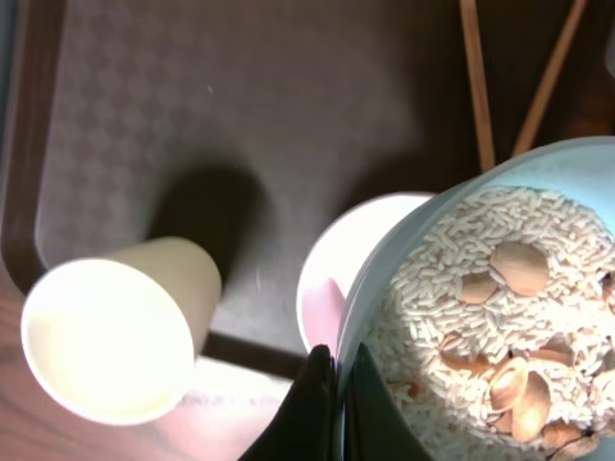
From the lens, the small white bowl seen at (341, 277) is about 240 millimetres away.
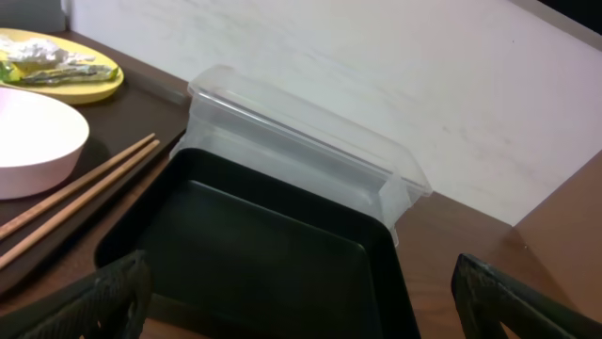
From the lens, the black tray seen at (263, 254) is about 318 millimetres away.
